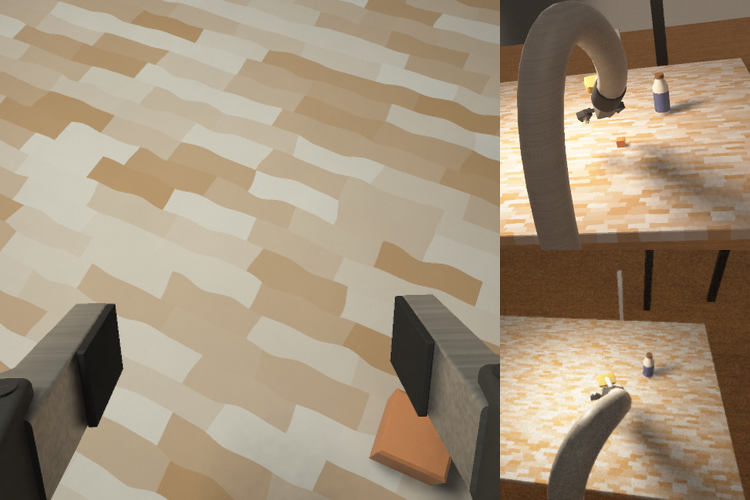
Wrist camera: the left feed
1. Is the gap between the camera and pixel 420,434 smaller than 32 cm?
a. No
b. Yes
b
